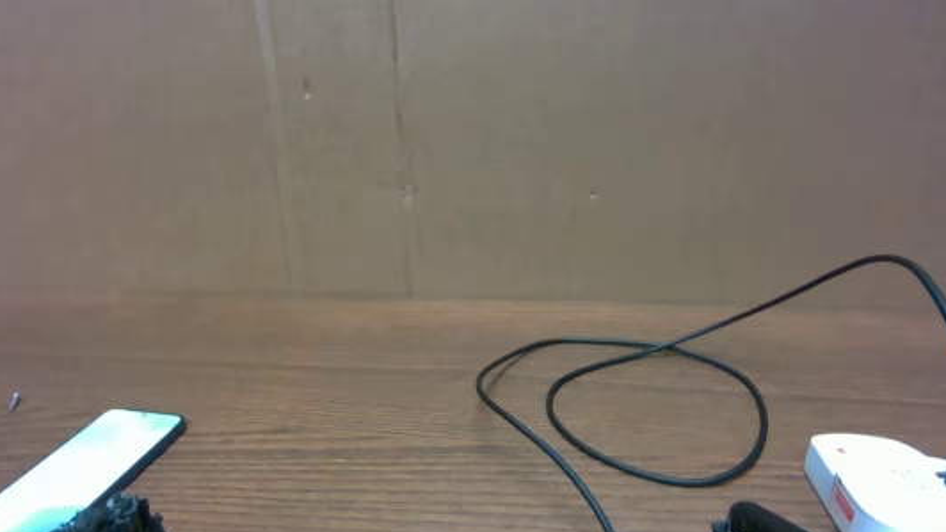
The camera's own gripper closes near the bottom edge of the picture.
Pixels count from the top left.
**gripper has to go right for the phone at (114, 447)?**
No.

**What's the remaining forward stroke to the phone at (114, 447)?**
Roughly 265 mm.

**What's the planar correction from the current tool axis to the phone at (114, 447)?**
Left by 240 mm and down by 187 mm.

